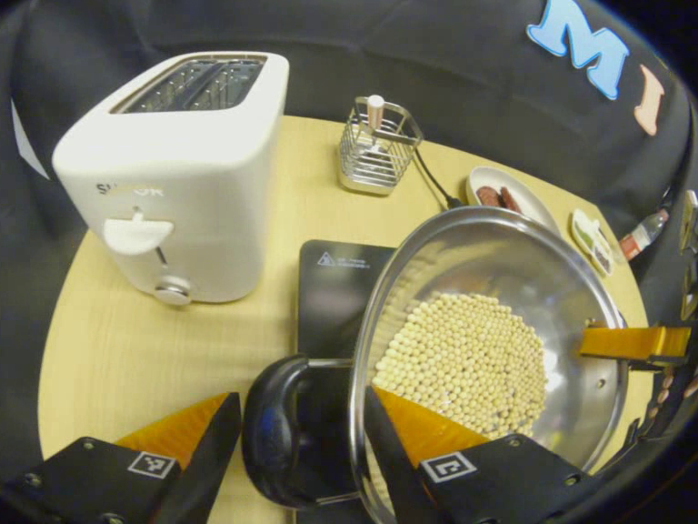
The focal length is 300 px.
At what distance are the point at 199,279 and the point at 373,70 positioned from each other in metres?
0.389

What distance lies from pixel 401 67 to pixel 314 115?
0.165m

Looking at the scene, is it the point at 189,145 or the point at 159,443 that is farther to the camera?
the point at 189,145

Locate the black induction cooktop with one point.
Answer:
(334,291)

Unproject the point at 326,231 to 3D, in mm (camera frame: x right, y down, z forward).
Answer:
(-21, -33, 273)

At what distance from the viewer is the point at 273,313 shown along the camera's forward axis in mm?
210

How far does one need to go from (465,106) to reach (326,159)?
0.280 meters

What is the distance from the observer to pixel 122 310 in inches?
7.27

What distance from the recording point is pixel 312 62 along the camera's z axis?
0.310 m

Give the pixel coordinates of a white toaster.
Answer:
(179, 182)

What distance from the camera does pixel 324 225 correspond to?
0.909 feet

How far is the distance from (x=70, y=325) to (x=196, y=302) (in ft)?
0.425

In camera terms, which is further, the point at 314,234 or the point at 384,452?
the point at 314,234

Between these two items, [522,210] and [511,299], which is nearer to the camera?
[511,299]

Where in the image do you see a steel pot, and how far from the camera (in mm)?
(497, 264), 230 mm

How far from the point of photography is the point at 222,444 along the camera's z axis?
0.086m

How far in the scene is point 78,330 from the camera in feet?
0.520

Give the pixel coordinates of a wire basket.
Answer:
(378, 146)

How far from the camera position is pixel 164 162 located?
0.297 ft

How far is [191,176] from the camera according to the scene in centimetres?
9.9

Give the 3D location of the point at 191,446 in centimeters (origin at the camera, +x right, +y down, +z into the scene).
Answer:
(-5.1, 7.3, 7.0)
